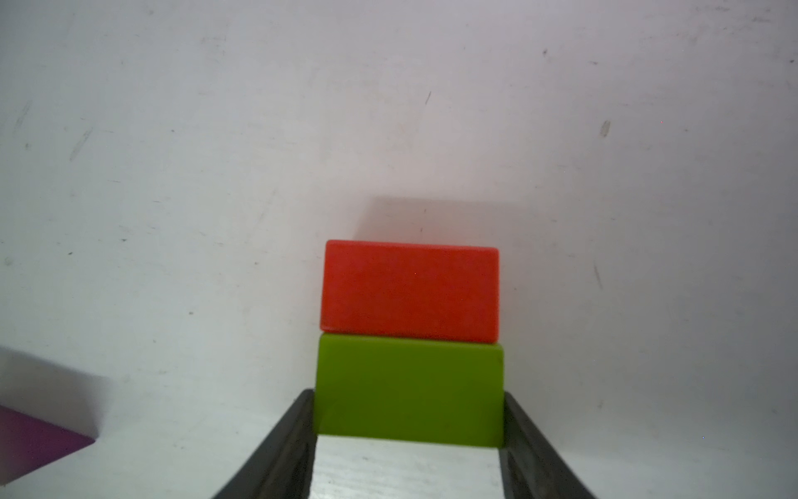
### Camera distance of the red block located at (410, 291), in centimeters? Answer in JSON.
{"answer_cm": 9.0}

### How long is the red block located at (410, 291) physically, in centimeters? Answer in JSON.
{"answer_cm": 5.7}

